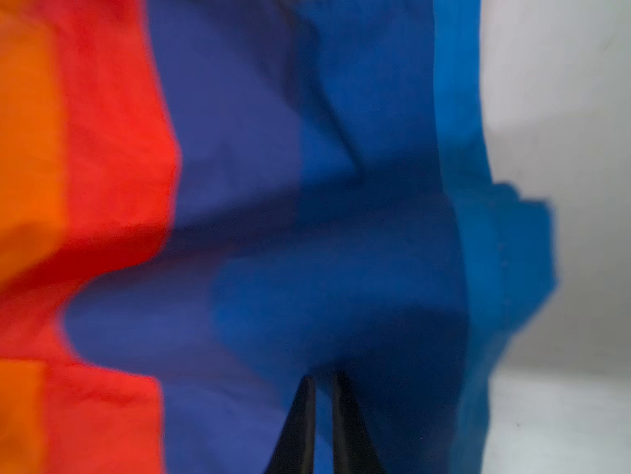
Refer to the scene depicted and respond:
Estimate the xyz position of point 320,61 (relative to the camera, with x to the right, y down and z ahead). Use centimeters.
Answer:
(0.3, -6.9, 11.6)

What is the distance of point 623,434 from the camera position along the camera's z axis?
0.383 feet

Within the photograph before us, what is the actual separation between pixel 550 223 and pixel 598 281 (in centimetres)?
3.0

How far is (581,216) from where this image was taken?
0.117 meters

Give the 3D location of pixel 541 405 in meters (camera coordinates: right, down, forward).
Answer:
(0.102, 0.071, 0.124)

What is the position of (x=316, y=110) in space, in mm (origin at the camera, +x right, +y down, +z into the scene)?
(1, -49, 114)

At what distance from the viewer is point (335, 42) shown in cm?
11.6

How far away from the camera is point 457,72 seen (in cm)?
11.7

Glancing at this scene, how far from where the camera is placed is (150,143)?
124 millimetres

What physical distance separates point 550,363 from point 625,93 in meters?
0.114

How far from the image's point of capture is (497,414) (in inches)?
5.03

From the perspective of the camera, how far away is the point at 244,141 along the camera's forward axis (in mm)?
114

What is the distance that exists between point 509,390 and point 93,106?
22.6 centimetres

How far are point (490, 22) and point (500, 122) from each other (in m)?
0.043

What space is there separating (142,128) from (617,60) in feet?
0.678

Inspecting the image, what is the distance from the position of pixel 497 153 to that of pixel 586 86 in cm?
4.4

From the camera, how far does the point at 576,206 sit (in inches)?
4.61

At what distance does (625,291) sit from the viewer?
11.4 centimetres
